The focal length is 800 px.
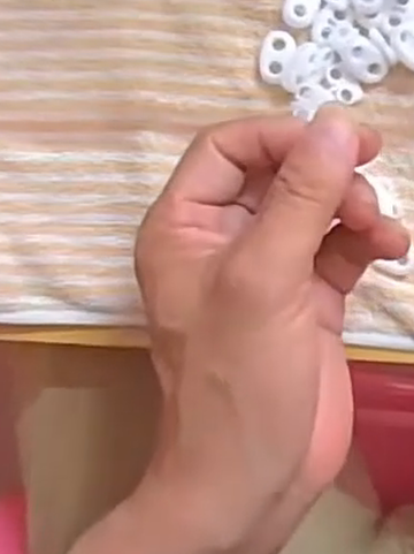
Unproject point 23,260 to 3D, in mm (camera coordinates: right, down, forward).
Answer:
(-75, -8, 346)

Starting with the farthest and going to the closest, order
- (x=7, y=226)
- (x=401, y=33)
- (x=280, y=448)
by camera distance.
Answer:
(x=7, y=226), (x=401, y=33), (x=280, y=448)

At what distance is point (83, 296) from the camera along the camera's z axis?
34.1 centimetres

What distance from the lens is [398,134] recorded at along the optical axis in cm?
33.0

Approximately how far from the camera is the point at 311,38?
324 mm

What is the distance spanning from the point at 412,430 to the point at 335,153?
0.329m

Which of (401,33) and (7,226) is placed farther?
(7,226)

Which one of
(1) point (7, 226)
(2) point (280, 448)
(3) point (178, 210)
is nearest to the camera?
(2) point (280, 448)

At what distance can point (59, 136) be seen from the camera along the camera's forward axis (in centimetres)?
34.5

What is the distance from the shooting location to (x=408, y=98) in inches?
12.87

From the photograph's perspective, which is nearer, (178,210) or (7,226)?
(178,210)

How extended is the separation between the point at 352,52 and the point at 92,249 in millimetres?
135

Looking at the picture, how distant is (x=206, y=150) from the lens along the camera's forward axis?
272 millimetres

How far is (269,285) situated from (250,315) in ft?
0.034

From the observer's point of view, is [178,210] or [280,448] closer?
[280,448]

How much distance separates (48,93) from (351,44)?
0.430 ft

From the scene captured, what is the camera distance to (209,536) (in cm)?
24.8

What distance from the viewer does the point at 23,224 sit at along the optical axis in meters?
0.346

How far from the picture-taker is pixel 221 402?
9.51 inches

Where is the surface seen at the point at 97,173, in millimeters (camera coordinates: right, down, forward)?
(-46, -44, 341)

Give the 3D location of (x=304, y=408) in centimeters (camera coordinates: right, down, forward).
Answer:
(2.9, 3.8, 24.7)

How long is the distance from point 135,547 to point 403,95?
0.649 feet

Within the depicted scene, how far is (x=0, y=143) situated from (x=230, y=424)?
175mm
